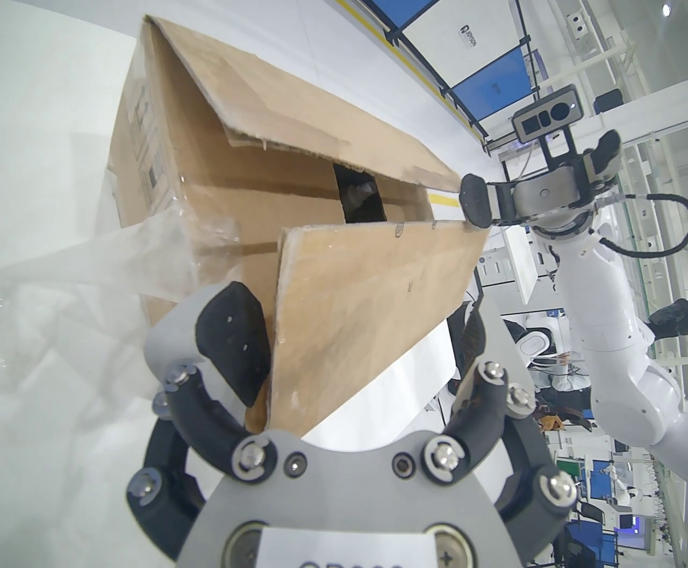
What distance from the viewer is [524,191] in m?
0.265

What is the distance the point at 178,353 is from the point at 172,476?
3.3 centimetres

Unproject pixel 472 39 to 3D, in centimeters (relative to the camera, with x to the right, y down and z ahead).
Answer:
(129.9, -263.2, 256.9)

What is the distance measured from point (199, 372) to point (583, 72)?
708.8 cm

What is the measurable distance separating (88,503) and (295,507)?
0.845 ft

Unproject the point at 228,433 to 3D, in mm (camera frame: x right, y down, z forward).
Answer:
(-33, 39, 66)

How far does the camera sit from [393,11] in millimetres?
2125

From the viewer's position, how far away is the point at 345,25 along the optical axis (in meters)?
1.826

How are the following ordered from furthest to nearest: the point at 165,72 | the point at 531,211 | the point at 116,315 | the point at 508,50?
1. the point at 508,50
2. the point at 531,211
3. the point at 116,315
4. the point at 165,72

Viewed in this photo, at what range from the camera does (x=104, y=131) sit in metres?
0.223

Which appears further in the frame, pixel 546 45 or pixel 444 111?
pixel 546 45

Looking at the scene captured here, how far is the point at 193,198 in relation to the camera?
0.124 m

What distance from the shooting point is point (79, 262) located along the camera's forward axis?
0.195 meters

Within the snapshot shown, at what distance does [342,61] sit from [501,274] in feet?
8.011

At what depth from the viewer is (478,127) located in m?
4.351

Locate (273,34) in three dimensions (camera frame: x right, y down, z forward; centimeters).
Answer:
(-40.8, -129.4, 125.6)

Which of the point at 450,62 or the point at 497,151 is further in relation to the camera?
the point at 497,151

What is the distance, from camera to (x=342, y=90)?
164.9 centimetres

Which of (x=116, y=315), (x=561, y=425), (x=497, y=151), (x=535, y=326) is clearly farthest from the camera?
(x=497, y=151)

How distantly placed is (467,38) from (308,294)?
3.804 metres

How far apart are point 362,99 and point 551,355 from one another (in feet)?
7.171

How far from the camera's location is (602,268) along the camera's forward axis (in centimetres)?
30.2

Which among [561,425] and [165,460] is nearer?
[165,460]
